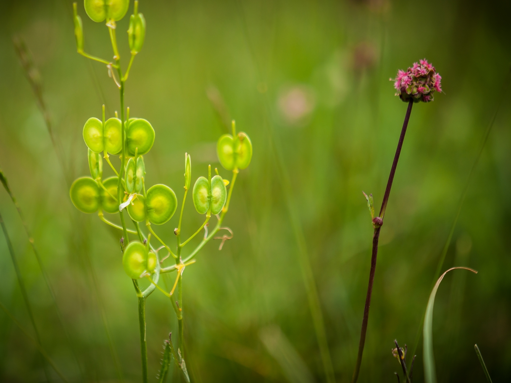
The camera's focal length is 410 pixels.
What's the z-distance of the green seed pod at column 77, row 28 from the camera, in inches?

Depth: 3.3in.

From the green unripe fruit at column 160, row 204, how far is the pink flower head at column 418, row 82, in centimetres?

It comes to 6.7cm.

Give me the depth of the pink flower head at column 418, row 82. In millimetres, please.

That's 97mm.

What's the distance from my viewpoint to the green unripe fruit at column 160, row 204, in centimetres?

Roughly 9.4cm.

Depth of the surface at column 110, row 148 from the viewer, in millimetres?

93mm, roughly.

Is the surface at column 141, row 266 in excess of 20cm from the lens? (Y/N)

N.

